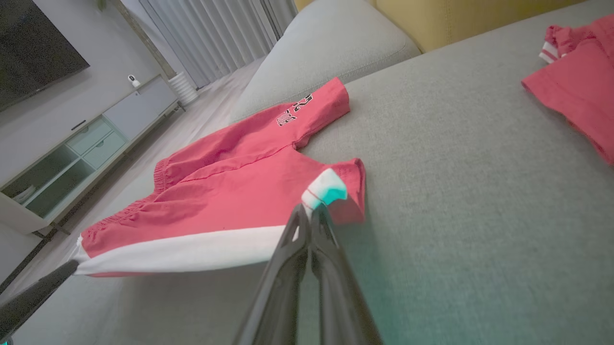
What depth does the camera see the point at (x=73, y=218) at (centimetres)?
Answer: 186.0
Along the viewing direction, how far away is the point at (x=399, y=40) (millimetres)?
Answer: 565
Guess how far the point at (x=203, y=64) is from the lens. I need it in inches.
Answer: 145.0
